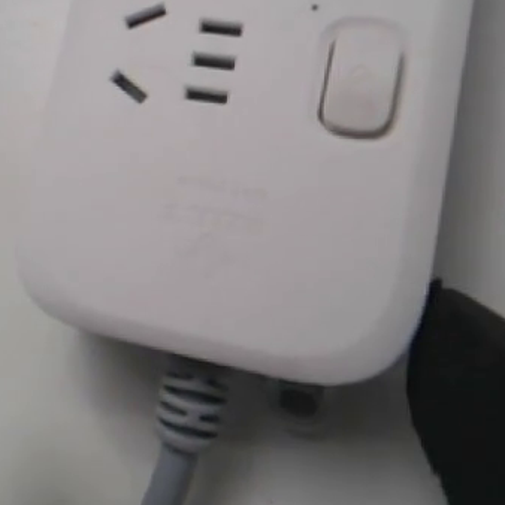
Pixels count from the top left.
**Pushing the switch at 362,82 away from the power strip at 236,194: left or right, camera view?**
right

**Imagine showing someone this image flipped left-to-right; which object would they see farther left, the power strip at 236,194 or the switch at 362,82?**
the switch

